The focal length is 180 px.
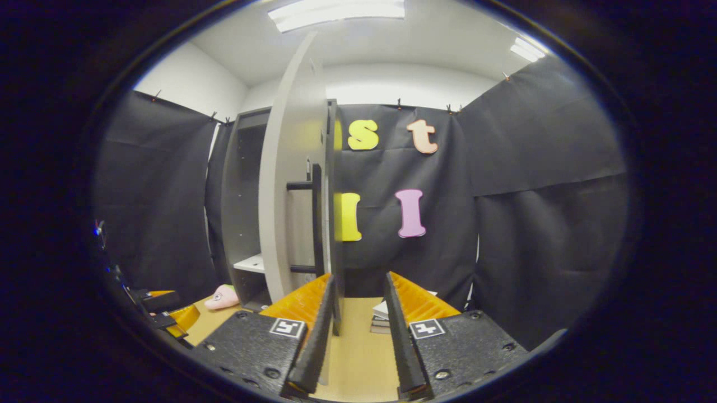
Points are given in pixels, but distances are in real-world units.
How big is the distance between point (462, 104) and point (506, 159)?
0.67m

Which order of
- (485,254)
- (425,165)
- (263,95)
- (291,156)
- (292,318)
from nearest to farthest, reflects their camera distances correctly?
(292,318) → (291,156) → (485,254) → (425,165) → (263,95)

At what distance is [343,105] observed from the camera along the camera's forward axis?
3.387ft

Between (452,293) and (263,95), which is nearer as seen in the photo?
(452,293)

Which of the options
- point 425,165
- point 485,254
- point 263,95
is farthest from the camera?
point 263,95

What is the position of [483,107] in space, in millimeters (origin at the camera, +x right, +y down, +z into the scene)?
(682, -619, 662)

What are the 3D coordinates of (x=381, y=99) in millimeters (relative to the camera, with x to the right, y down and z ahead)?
(146, -834, 1025)

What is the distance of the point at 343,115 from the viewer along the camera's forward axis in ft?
3.35

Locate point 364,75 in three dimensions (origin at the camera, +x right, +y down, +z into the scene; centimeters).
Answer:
(3.9, -117.1, 105.2)

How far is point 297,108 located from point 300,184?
0.351ft

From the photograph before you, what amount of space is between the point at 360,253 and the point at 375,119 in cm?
92.3

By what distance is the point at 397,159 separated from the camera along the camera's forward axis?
0.96m

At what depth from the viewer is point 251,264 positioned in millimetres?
471

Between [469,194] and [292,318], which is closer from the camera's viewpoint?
[292,318]

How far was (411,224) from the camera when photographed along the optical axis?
899 mm

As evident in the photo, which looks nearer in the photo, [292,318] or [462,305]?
[292,318]

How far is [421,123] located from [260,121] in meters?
0.92

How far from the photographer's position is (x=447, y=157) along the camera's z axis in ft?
2.99

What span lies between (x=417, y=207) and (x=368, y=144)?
50.3cm

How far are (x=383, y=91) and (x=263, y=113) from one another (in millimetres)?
948

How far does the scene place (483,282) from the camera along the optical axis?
2.317ft

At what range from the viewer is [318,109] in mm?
315

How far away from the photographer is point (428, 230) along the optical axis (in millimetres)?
894
